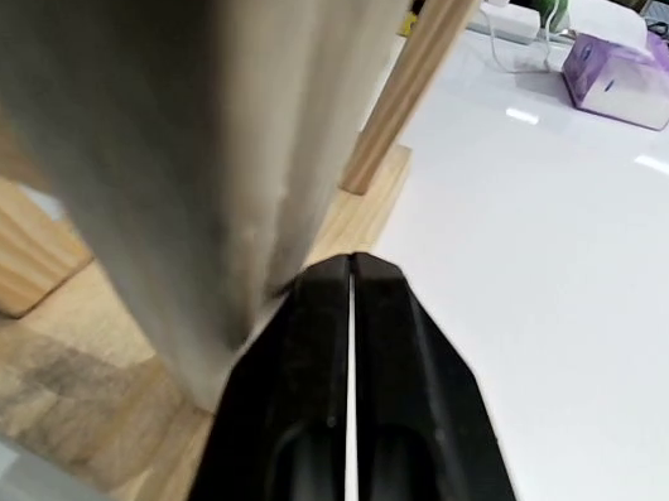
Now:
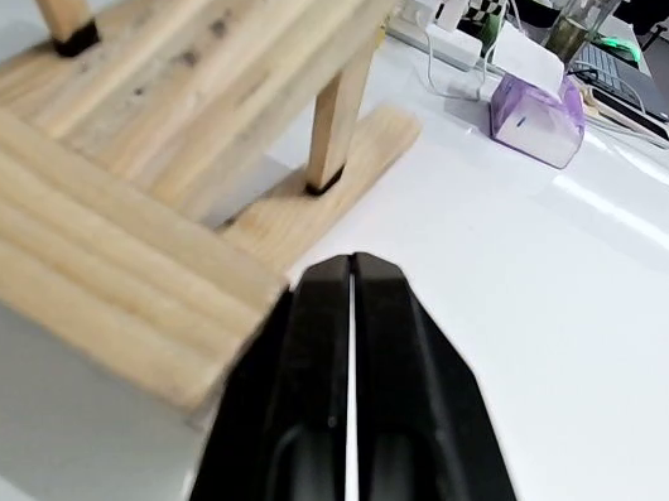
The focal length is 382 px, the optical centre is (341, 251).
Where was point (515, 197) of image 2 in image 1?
[621, 166]
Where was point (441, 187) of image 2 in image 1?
[539, 166]
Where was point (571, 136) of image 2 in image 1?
[668, 94]
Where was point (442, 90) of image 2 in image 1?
[509, 67]
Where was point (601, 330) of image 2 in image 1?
out of view
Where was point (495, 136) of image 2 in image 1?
[579, 105]
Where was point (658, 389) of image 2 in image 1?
out of view
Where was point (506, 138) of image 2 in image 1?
[593, 105]
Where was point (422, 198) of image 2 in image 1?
[524, 181]
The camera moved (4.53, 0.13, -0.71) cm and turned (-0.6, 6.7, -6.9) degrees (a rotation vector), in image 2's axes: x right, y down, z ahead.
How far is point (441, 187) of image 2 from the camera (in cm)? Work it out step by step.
Match in image 1: (539, 166)
Lens distortion: small
Without the rotation = (539, 166) rotated by (0.6, -6.7, 6.9) degrees = (494, 187)
Disparity in x = 494 − 441 = 53 px
Pixels from centre = 494 − 341 = 153 px
Depth = (focal length × move right − pixels from centre × move ahead) ÷ disparity = (382 × 4.53 − 153 × (-0.71)) ÷ 53 = (1730.46 − (-108.63)) ÷ 53 = 1839.09 ÷ 53 = 34.7 cm
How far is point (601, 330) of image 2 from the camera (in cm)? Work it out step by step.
Match in image 1: out of view, so can't triangulate
Estimated depth ≈ 29.0 cm
